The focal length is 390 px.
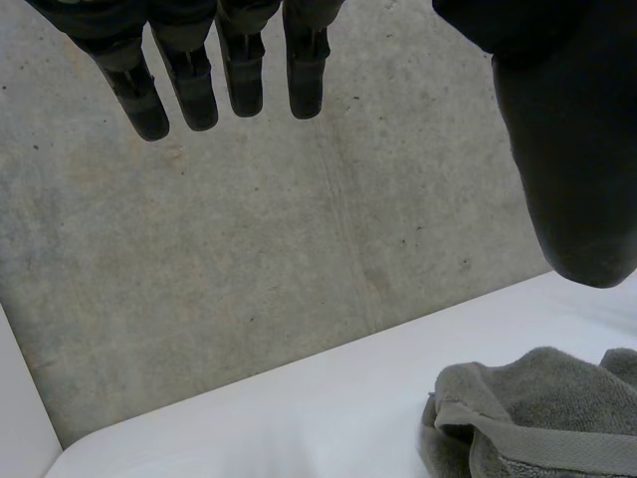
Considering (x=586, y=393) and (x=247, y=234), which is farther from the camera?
(x=247, y=234)

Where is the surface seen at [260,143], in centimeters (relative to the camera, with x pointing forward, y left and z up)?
(66.5, 10.1, 16.8)

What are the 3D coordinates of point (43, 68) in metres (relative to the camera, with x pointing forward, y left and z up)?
(0.591, 0.422, 0.266)

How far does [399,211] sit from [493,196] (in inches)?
7.76

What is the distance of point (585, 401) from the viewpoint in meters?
0.34

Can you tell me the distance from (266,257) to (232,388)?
236 millimetres

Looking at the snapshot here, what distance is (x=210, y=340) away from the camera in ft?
2.25

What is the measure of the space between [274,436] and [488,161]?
614 millimetres

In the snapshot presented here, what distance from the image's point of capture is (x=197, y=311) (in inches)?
26.62

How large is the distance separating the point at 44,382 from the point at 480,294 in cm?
79.9

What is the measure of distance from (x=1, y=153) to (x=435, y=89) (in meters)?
0.73

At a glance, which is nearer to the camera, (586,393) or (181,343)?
(586,393)

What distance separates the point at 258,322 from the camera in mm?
699

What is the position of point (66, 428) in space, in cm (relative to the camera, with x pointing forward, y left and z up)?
(65.2, 42.7, -31.4)

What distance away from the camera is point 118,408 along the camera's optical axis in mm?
668

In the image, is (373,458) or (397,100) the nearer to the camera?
(373,458)

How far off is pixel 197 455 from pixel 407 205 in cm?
52.7

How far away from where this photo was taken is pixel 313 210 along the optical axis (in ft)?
2.28

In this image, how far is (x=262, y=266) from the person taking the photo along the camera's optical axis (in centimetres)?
68.9

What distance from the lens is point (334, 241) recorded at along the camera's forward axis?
27.98 inches

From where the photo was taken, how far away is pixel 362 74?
2.253 feet
